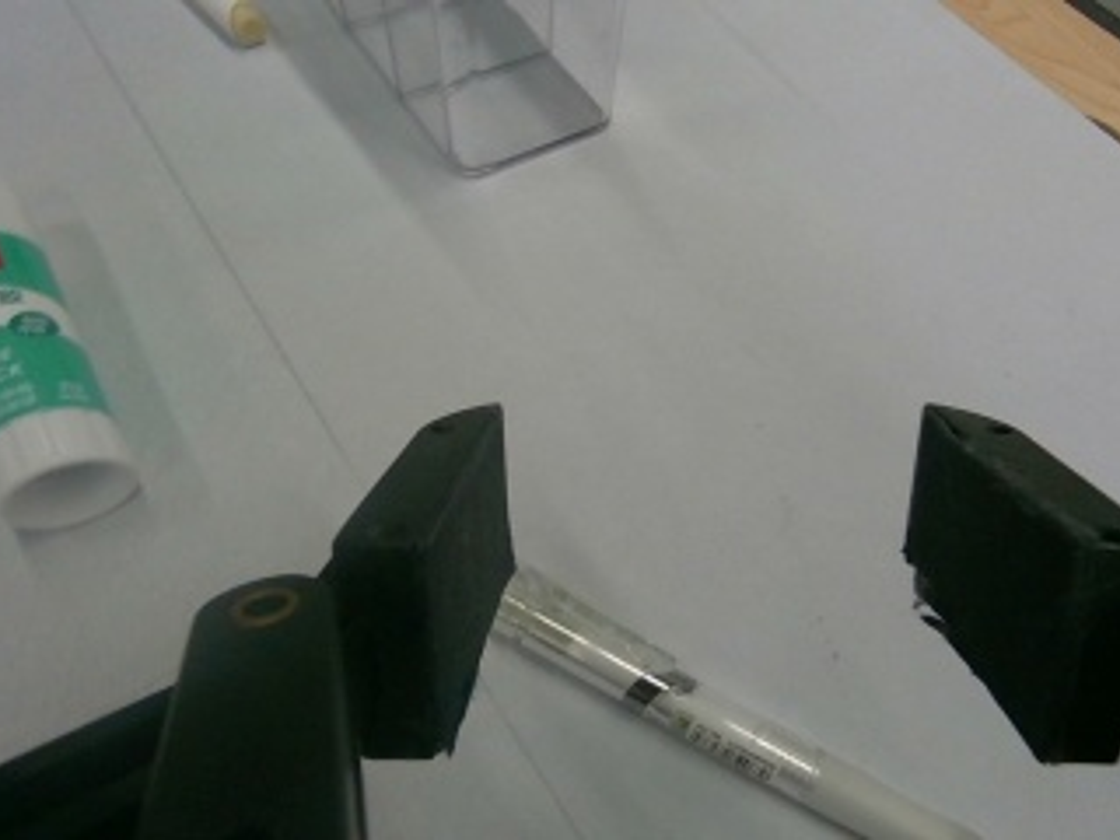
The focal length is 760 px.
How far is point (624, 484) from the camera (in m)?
0.197
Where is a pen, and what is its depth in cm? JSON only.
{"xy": [547, 621], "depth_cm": 17.2}
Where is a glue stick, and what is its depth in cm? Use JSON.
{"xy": [54, 453], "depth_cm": 15.6}
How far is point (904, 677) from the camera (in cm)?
18.2
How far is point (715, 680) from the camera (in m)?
0.176
